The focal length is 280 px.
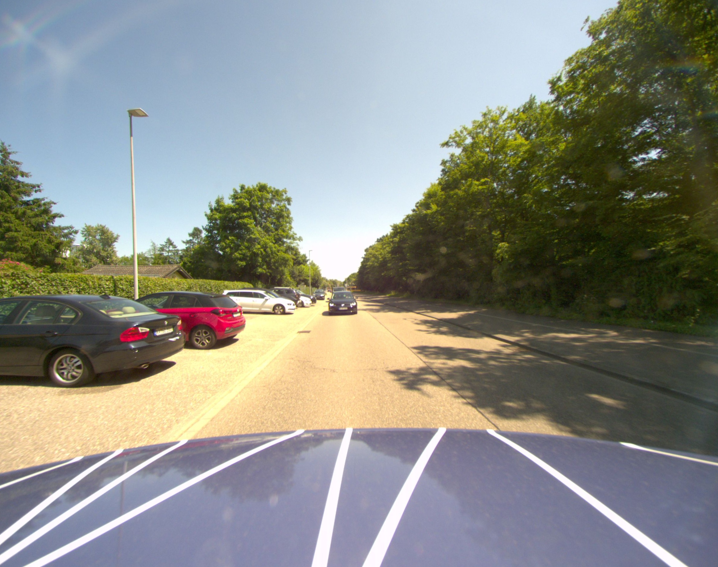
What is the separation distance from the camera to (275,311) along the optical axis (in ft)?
53.8

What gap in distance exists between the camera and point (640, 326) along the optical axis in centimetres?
879

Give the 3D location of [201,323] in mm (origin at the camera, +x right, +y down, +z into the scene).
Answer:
(-4040, 1018, 6852)

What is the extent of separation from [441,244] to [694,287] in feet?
52.5

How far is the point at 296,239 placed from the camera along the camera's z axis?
3345 cm

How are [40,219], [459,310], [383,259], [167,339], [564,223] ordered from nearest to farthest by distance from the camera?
[167,339] → [564,223] → [459,310] → [40,219] → [383,259]

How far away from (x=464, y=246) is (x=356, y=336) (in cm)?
1533

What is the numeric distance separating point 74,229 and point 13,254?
4321mm

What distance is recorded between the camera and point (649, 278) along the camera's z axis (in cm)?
959

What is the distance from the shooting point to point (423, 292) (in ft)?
111

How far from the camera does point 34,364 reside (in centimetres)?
387

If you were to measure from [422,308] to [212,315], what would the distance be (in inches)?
573

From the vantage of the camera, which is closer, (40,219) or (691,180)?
(691,180)

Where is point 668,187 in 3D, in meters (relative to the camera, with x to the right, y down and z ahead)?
(9.64, -2.98, 9.02)

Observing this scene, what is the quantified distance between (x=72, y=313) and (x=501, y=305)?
59.7 ft

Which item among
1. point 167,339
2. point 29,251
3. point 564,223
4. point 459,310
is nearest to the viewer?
point 167,339

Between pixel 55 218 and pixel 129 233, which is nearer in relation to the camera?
pixel 129 233

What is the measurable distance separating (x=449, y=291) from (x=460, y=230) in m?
7.51

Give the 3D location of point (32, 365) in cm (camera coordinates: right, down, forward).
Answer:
(-489, 123, 391)

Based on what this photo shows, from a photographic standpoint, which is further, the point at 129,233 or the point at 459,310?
the point at 459,310

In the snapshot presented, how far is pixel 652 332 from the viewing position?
319 inches

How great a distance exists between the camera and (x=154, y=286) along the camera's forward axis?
1282 centimetres

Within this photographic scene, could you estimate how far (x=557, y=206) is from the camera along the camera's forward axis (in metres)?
12.0
